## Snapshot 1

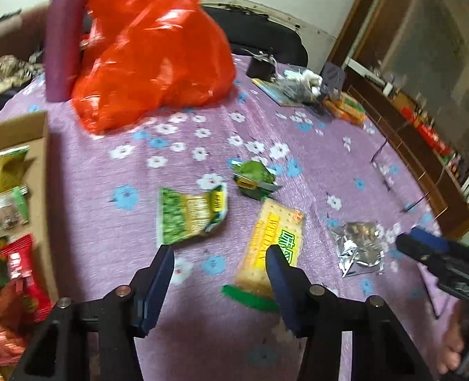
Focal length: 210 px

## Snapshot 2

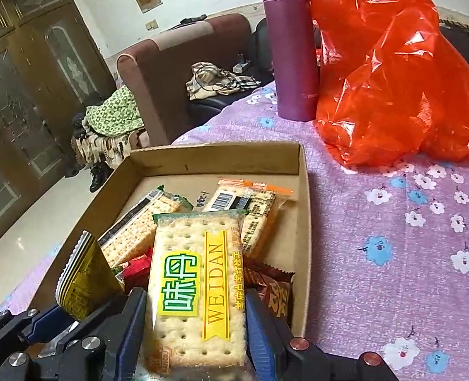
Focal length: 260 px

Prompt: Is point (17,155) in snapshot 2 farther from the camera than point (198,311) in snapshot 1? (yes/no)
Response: yes

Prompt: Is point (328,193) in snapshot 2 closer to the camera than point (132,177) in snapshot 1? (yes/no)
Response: no

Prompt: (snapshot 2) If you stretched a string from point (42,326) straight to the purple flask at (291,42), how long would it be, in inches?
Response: approximately 15.1 in

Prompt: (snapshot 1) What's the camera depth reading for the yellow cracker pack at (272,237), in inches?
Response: approximately 6.8 in

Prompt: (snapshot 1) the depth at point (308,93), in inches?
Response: approximately 16.5 in

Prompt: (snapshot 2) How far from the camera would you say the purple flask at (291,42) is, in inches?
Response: approximately 11.5 in

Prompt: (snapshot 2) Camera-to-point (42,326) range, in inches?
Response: approximately 3.9 in

